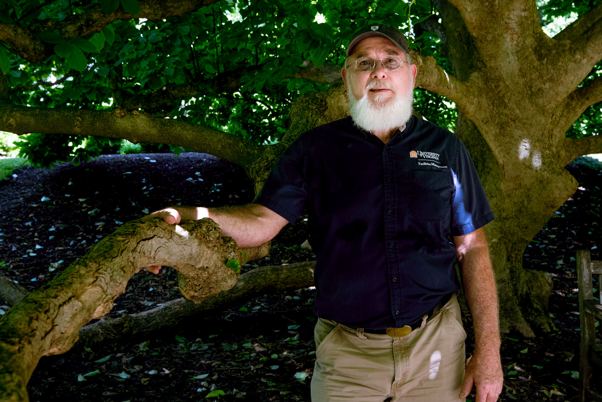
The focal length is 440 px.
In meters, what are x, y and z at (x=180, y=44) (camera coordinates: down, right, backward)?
(-1.61, -1.24, -4.56)

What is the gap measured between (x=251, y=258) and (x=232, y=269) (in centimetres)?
33

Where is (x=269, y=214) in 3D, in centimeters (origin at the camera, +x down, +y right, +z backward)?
(7, -16, -216)

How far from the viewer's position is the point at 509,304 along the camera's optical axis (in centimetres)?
438

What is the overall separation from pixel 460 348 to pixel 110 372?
2999 mm

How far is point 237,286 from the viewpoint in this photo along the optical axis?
15.4ft

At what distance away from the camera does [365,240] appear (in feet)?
6.80

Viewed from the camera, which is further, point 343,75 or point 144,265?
point 343,75

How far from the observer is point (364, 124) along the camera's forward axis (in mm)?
2285

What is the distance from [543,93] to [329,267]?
3002 mm

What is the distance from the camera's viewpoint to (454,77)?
386 cm

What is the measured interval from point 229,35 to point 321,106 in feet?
7.12

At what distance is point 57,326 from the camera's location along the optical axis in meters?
1.25

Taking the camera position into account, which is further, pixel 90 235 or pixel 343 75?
pixel 90 235

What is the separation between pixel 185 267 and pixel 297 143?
0.84 metres

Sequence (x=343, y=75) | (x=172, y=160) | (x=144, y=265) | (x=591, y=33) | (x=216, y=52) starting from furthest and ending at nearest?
1. (x=172, y=160)
2. (x=216, y=52)
3. (x=591, y=33)
4. (x=343, y=75)
5. (x=144, y=265)

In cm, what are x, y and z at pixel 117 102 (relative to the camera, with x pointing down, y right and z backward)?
(-106, -199, -478)

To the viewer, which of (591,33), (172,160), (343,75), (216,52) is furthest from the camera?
(172,160)

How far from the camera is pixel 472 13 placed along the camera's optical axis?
3756mm

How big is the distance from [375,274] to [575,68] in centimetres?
309

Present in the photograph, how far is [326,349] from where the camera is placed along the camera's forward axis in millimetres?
2123

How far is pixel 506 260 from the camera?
434 cm

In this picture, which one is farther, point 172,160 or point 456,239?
point 172,160
